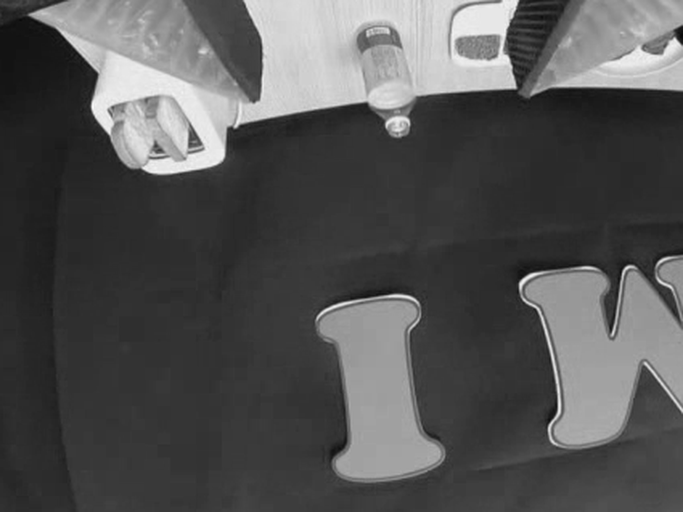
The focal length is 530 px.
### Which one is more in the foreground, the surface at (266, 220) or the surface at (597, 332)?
surface at (597, 332)

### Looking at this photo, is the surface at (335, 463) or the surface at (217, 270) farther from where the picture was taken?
surface at (217, 270)

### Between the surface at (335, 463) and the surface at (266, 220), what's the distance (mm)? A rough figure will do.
459

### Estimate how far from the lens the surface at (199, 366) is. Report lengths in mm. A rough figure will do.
792

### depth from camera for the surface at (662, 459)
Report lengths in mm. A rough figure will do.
635

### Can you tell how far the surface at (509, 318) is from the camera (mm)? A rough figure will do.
753

